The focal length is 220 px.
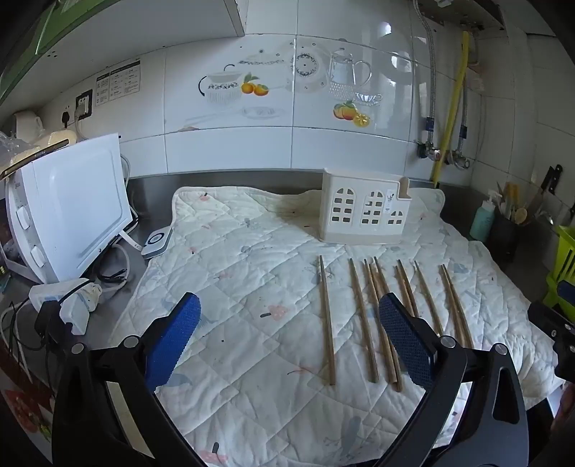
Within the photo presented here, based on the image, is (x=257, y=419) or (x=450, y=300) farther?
(x=450, y=300)

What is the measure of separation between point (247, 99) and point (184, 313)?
1.651 feet

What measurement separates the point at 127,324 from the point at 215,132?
1.479 ft

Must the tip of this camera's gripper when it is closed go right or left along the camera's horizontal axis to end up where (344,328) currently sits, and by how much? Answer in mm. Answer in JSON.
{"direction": "right", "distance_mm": 71}

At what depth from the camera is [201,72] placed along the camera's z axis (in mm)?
397

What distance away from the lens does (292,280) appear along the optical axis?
1.121 ft

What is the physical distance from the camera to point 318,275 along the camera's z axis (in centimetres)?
35.5

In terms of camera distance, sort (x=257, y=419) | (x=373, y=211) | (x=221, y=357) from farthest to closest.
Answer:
(x=373, y=211), (x=221, y=357), (x=257, y=419)

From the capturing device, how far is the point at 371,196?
39.9 centimetres

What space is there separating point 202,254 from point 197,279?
74 mm

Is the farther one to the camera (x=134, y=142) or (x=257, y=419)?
(x=134, y=142)

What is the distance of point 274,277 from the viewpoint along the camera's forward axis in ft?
1.136

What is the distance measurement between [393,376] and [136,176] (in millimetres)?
702

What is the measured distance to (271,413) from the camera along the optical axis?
6.29 inches

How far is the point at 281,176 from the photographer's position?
52.7 centimetres

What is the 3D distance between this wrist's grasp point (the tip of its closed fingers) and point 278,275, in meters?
0.223

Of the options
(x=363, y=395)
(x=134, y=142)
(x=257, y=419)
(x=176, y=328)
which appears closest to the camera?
(x=176, y=328)

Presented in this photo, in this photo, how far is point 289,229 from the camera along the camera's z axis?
0.492 meters

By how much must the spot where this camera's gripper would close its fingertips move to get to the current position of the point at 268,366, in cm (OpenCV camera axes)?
(-2.3, 11.2, 8.0)

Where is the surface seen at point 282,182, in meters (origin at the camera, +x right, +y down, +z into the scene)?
(-0.018, -0.121, 0.533)

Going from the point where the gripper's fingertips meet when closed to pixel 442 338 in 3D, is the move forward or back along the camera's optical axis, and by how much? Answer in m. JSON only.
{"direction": "back", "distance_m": 0.067}

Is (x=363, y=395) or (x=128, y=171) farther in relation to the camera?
(x=128, y=171)

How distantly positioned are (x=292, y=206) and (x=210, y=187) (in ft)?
0.676

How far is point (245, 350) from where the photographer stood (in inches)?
8.90

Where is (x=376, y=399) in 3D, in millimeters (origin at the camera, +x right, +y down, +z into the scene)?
(90, 175, 169)

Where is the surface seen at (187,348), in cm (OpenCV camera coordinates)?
(-12.1, 13.8, 21.6)

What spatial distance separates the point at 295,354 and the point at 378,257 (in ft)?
0.851
